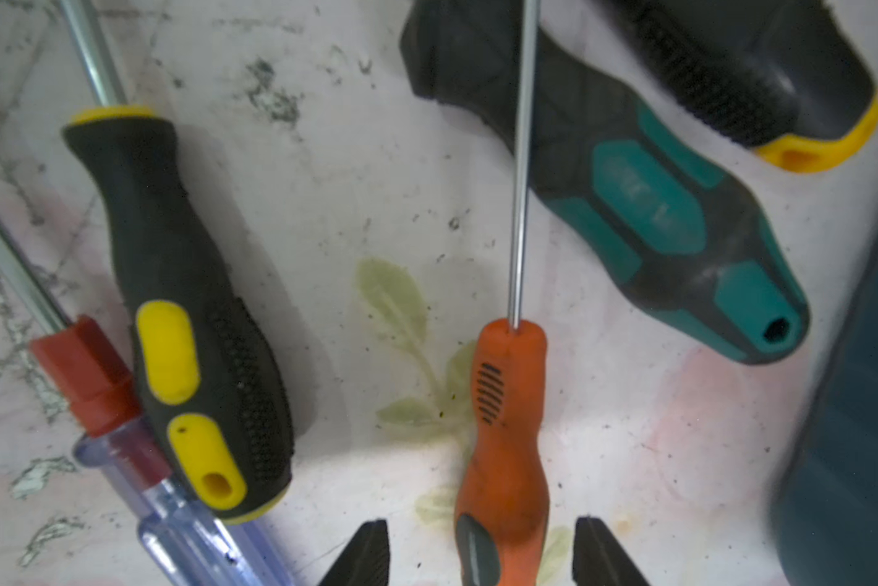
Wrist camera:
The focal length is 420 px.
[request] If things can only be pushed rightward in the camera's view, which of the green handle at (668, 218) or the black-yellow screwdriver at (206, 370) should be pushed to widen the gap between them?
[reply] the green handle
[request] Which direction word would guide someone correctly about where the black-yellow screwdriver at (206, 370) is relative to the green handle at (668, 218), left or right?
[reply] left
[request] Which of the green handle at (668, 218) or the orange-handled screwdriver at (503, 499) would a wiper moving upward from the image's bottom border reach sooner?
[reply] the orange-handled screwdriver
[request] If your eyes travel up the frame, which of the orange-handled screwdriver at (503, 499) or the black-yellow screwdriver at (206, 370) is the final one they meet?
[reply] the black-yellow screwdriver
